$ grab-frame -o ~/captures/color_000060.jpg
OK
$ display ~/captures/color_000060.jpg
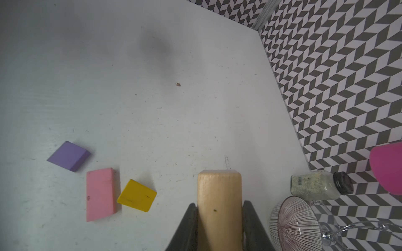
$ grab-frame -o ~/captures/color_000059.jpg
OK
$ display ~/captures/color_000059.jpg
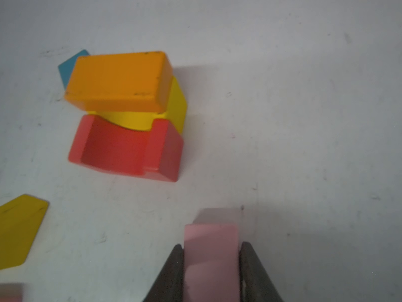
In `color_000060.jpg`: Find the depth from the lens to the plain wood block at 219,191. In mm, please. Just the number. 81
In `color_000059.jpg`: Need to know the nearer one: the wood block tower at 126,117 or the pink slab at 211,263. pink slab
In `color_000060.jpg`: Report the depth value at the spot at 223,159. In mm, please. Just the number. 310
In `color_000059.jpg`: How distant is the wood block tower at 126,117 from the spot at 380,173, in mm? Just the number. 154
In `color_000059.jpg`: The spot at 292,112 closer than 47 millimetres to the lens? no
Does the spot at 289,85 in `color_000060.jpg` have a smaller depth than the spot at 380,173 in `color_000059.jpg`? no
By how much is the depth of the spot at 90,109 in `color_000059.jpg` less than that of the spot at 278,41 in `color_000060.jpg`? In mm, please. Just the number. 426
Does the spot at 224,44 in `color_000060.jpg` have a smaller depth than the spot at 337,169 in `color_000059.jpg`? no
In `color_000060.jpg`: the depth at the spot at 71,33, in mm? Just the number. 273
